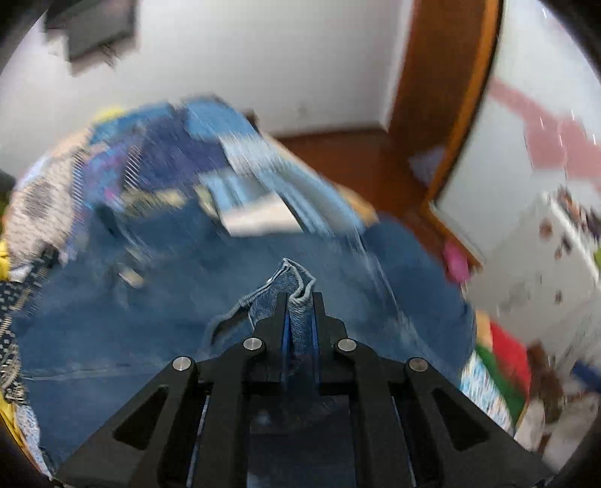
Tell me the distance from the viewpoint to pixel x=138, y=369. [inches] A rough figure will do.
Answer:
About 5 inches
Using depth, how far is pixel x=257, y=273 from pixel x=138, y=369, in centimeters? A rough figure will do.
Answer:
About 16 centimeters
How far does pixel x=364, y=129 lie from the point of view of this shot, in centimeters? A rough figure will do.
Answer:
About 188 centimeters
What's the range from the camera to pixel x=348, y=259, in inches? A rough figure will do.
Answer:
About 9 inches
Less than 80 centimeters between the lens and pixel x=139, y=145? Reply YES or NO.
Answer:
YES
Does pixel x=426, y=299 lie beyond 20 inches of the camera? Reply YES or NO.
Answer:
NO
